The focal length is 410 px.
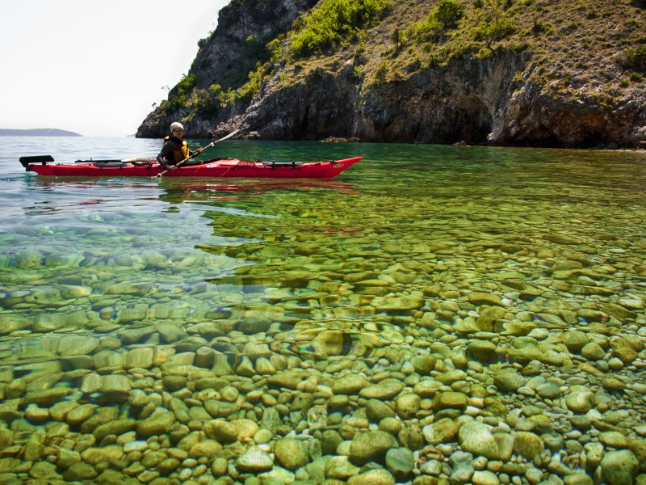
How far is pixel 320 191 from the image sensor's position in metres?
12.5

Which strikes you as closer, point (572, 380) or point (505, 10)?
point (572, 380)

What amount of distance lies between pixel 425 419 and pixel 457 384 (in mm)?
482

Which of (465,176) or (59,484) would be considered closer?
(59,484)

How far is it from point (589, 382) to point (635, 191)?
1198 cm

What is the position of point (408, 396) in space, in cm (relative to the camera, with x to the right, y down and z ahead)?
(61, 109, 292)

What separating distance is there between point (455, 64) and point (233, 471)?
54.2 metres

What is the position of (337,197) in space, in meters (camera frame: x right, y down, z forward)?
(0.39, -1.22, 11.24)

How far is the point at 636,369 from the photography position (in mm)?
3139

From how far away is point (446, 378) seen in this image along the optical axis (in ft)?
10.2

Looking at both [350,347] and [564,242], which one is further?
[564,242]

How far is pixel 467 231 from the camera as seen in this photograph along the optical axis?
24.0ft

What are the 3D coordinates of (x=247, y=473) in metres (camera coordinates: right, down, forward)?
(-0.42, 1.30, 2.35)

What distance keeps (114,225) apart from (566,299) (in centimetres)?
764

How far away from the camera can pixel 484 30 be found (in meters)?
46.9

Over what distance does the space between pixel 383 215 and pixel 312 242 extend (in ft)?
8.66

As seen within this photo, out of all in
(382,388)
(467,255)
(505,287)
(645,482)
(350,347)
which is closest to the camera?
(645,482)

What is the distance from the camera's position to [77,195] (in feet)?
41.1

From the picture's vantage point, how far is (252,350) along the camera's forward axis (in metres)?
3.52

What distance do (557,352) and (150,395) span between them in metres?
3.22

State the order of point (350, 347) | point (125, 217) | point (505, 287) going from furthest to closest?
point (125, 217)
point (505, 287)
point (350, 347)

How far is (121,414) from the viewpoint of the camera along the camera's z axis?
9.19 ft

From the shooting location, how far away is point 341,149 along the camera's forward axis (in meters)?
38.7
